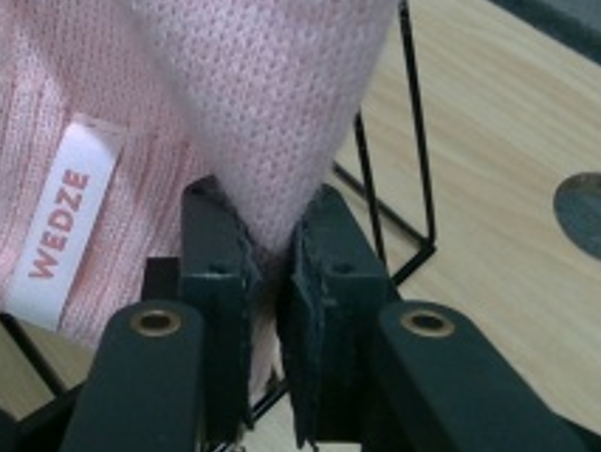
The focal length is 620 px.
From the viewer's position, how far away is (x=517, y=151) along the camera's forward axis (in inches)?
12.42

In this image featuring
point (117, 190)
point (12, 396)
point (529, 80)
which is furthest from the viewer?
point (529, 80)

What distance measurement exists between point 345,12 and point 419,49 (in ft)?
0.92

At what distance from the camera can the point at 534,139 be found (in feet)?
1.05

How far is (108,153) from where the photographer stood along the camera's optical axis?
116 millimetres

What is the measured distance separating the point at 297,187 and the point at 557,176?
25.1 centimetres

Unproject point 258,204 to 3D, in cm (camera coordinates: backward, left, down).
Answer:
(-9.3, 0.7, -0.3)

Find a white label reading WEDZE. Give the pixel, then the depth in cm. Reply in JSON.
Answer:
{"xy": [57, 218], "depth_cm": 12.4}

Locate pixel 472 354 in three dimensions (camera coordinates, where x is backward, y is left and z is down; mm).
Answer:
(-69, -18, 13)

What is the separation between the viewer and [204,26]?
0.260ft

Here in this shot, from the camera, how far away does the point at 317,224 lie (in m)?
0.09

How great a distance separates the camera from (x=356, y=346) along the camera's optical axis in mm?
81

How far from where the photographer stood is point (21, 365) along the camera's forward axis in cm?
22.9

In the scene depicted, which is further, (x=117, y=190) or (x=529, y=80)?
(x=529, y=80)

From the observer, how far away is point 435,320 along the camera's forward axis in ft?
0.25

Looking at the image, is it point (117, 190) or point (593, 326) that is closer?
point (117, 190)

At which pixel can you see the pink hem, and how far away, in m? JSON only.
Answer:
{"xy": [263, 230], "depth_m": 0.095}

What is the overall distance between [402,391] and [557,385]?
0.22 metres

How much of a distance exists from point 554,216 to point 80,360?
0.22m
